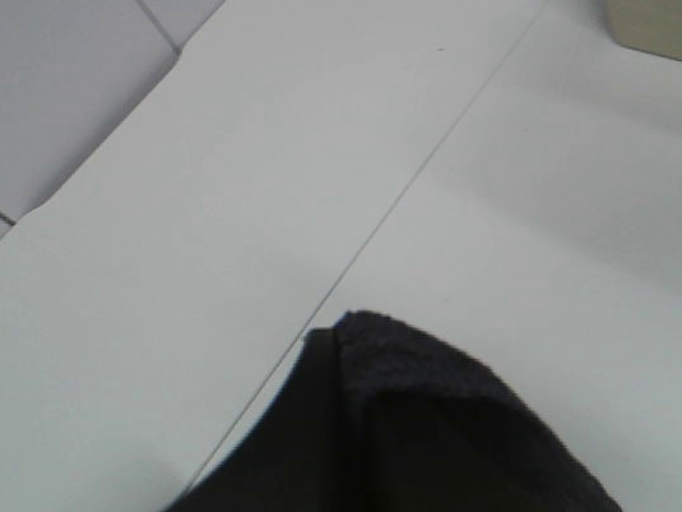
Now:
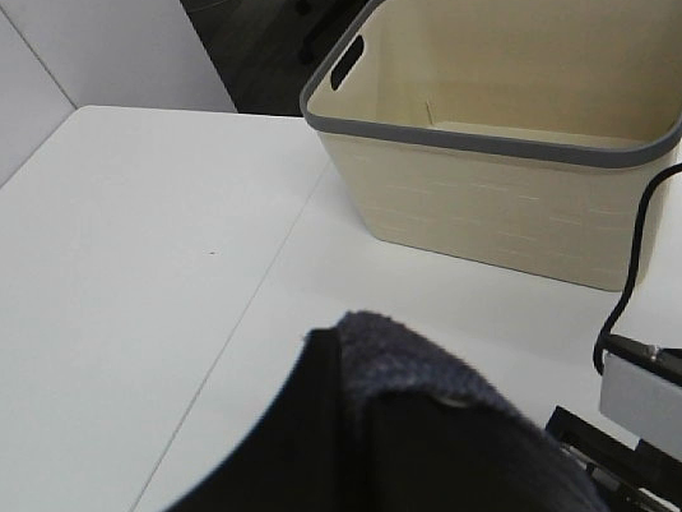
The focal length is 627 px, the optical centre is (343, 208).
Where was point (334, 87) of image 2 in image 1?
out of view
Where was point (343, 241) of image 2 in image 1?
[581, 47]
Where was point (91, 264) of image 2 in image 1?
[325, 52]
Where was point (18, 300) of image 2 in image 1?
[262, 78]
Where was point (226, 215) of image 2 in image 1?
[457, 15]
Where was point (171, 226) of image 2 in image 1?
[401, 23]
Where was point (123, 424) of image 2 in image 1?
[355, 185]
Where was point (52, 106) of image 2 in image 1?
out of view
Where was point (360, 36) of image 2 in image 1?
out of view
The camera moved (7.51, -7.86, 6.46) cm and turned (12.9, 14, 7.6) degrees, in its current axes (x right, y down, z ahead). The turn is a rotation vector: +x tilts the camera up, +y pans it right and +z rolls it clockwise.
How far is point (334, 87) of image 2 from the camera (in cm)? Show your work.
Match in image 1: out of view, so can't triangulate
Estimated depth ~ 66.1 cm
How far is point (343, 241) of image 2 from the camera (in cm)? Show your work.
Match in image 1: (581, 47)
Lens distortion: small
Corrected for the turn = (581, 47) rotated by (-12.9, -14, -7.6) degrees = (401, 179)
Disparity in y = 179 - 241 = -62 px
Pixels from centre = 179 - 208 = -29 px
Depth = (focal length * move down - pixels from centre * move ahead) / disparity = (627 * (-7.86) - (-29) * 6.46) / (-62) = (-4928.22 - (-187.34)) / (-62) = -4740.88 / (-62) = 76.5 cm
